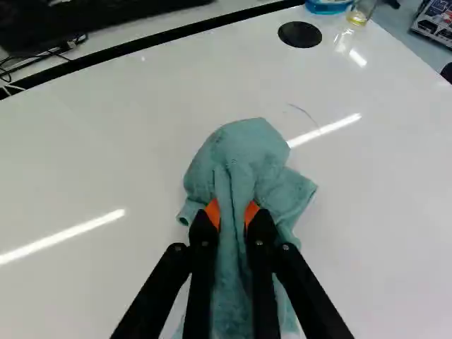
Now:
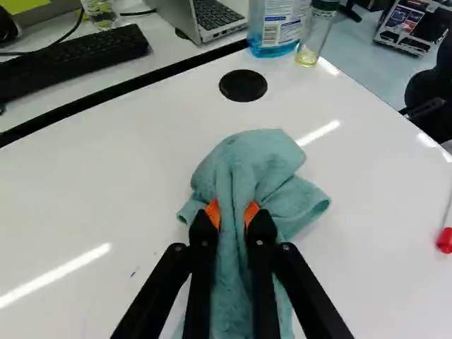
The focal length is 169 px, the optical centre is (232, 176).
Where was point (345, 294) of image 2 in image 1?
[382, 190]
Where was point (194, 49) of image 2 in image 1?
[254, 1]
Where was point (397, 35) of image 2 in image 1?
[436, 26]
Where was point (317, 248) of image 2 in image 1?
[361, 158]
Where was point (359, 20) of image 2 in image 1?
[398, 6]
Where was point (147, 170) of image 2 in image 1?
[220, 92]
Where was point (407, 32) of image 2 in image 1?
[447, 23]
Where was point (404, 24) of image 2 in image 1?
[444, 14]
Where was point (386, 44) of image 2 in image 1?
[423, 34]
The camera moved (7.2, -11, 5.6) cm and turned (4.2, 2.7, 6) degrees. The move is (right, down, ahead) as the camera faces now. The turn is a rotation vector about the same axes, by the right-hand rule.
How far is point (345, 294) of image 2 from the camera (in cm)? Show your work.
Match in image 1: (382, 190)
Lens distortion: small
Corrected for the turn = (382, 190) rotated by (-4.2, -2.7, -6) degrees = (370, 187)
Parallax in y = 187 − 294 = -107 px
Pixels from centre = 187 − 176 = 11 px
Depth = (focal length × move down − pixels from centre × move ahead) / parallax = (169 × (-11) − 11 × 5.6) / (-107) = (-1859 − 61.6) / (-107) = -1920.6 / (-107) = 17.9 cm
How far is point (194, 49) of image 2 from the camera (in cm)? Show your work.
Match in image 1: (254, 1)
Lens distortion: small
Corrected for the turn = (254, 1) rotated by (-4.2, -2.7, -6) degrees = (228, 24)
Parallax in x = 228 − 194 = 34 px
Pixels from centre = 228 − 232 = -4 px
Depth = (focal length × move right − pixels from centre × move ahead) / parallax = (169 × 7.2 − (-4) × 5.6) / 34 = (1216.8 − (-22.4)) / 34 = 1239.2 / 34 = 36.4 cm
